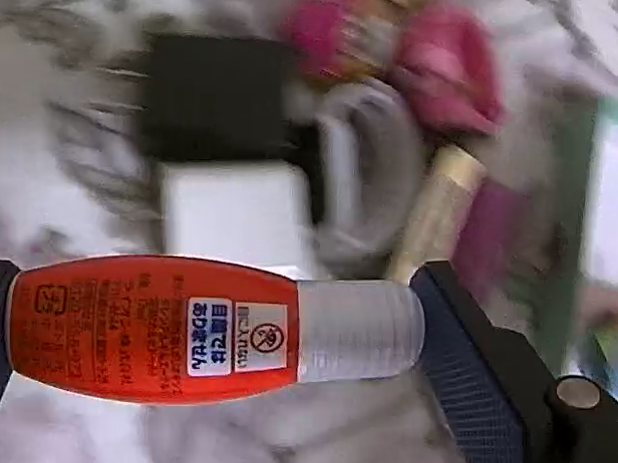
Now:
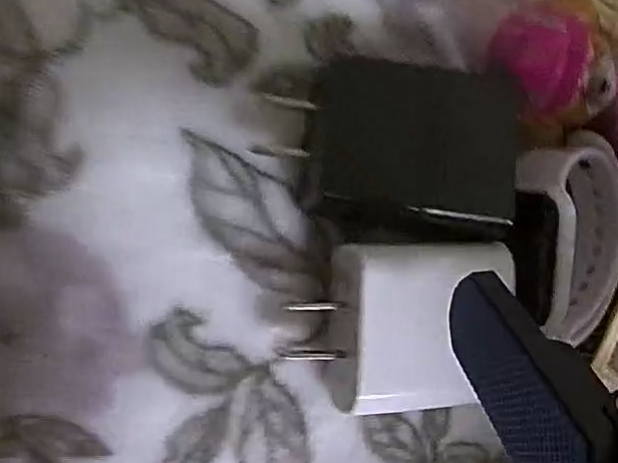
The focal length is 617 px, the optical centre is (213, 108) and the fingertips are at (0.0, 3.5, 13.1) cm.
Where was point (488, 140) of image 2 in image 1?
[256, 82]
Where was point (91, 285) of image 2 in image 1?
out of view
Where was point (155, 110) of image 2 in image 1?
[28, 90]
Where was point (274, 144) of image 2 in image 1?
[114, 106]
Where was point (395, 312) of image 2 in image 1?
[205, 224]
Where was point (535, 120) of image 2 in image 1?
[317, 71]
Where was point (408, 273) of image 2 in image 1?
[212, 192]
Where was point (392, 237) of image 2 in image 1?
[200, 166]
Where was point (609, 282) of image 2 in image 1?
[405, 197]
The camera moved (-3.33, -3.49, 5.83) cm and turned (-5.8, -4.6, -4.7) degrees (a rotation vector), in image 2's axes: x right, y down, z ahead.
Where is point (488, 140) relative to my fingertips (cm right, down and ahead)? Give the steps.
In image 1: (256, 82)
Lens distortion: too large to triangulate
Estimated depth ≈ 14.4 cm
Right of the camera ≈ 6.9 cm
Down from the camera ≈ 0.8 cm
From the fingertips = (right, down, depth) - fingertips = (6.9, 0.8, 14.4) - (0.0, 3.5, 13.1) = (6.9, -2.7, 1.3) cm
Between the fingers? no
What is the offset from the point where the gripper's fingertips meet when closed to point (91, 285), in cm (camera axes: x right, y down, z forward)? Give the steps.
In image 1: out of view, so can't triangulate
Estimated depth ≈ 15.2 cm
Right of the camera ≈ -3.1 cm
Down from the camera ≈ 4.5 cm
From the fingertips = (right, down, depth) - fingertips = (-3.1, 4.5, 15.2) - (0.0, 3.5, 13.1) = (-3.1, 1.0, 2.1) cm
Between the fingers? no
